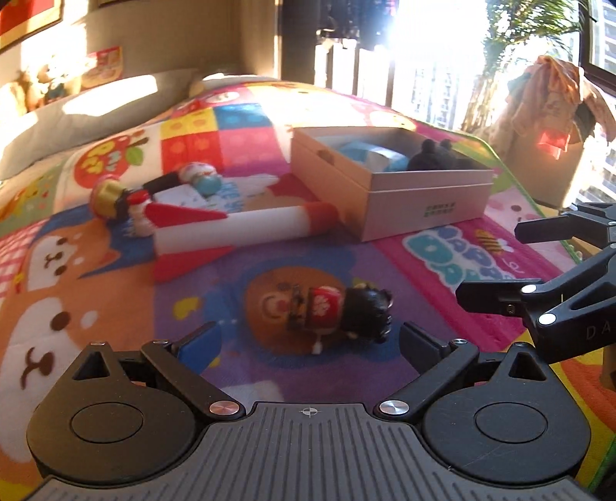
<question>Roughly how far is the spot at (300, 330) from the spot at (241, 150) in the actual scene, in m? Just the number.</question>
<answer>0.346</answer>
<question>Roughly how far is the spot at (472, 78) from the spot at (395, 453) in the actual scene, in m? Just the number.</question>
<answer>2.330</answer>
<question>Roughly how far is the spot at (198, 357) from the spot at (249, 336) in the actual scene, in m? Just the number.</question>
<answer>0.070</answer>
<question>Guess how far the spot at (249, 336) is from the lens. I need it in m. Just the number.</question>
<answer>0.176</answer>
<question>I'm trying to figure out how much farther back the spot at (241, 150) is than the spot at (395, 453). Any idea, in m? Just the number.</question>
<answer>0.388</answer>
